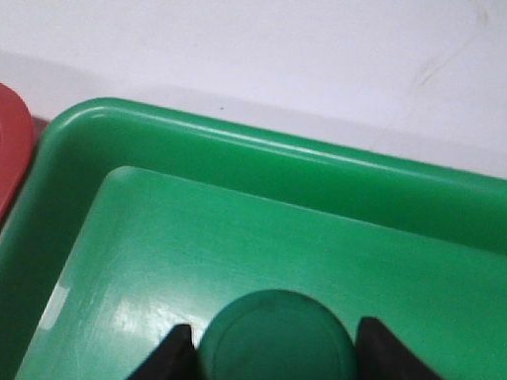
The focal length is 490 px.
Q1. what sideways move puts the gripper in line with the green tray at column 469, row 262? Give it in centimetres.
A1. right by 7.5 centimetres

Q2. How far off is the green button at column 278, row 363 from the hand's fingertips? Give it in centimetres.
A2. 0.6 centimetres

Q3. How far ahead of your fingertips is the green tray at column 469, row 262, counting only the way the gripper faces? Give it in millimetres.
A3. 80 millimetres

